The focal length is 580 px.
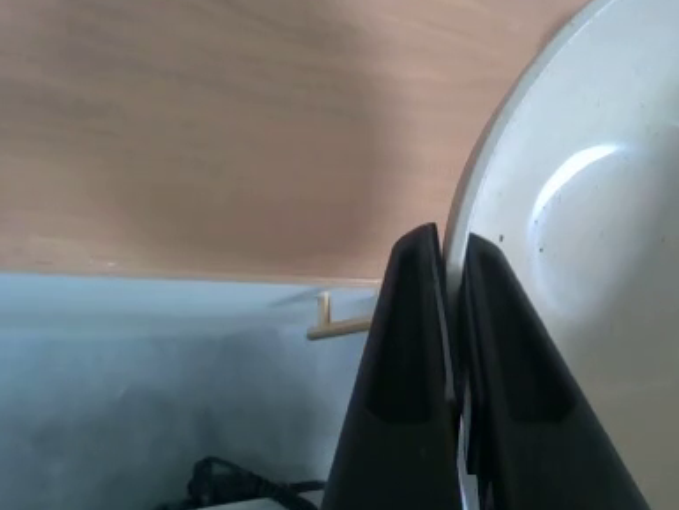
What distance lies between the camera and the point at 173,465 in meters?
0.885

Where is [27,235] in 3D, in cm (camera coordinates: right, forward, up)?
(-7.8, 15.3, 0.5)

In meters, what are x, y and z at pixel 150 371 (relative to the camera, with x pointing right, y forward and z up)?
(-0.280, 0.886, -0.175)

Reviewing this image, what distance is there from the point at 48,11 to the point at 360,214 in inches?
4.21

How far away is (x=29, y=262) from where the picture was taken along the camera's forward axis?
15.4 cm

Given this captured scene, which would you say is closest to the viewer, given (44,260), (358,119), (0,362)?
(44,260)

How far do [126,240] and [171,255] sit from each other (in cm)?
1.3

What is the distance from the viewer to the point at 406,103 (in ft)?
0.720

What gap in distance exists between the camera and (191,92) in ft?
0.593

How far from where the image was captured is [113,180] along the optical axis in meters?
0.165

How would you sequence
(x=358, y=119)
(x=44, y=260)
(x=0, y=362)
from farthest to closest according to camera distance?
(x=0, y=362) → (x=358, y=119) → (x=44, y=260)

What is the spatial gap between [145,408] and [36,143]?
792mm

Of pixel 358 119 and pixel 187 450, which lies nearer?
pixel 358 119

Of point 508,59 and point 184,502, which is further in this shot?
point 184,502

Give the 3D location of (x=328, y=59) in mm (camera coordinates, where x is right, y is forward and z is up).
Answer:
(-3, 207, 70)

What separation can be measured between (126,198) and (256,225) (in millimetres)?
37

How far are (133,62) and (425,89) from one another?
0.351ft

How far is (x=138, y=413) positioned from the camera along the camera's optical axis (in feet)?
2.866

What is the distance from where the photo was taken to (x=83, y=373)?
84.7 centimetres

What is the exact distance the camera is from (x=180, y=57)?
0.182m

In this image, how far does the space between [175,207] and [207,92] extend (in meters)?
0.039

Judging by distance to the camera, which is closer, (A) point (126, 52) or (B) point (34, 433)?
(A) point (126, 52)

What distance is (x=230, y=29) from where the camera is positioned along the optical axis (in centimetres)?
19.3
